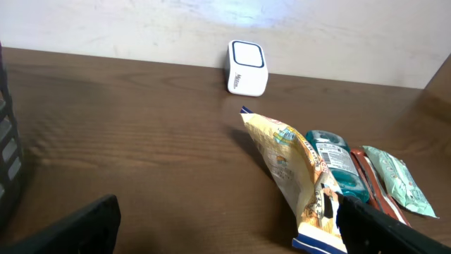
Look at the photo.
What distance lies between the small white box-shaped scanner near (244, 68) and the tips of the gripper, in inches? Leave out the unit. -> 17.1
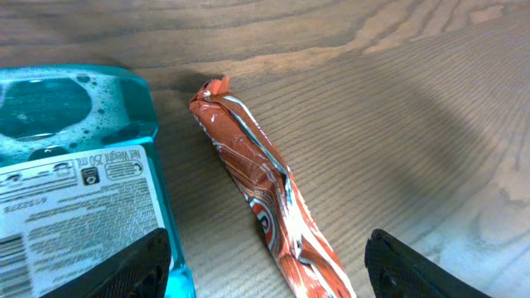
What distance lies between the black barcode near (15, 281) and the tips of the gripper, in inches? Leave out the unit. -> 3.2
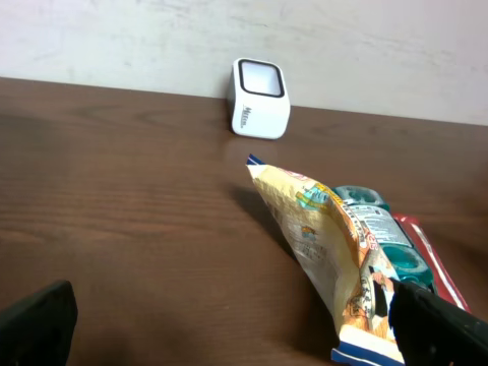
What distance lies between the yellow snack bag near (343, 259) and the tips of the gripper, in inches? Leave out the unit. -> 6.6
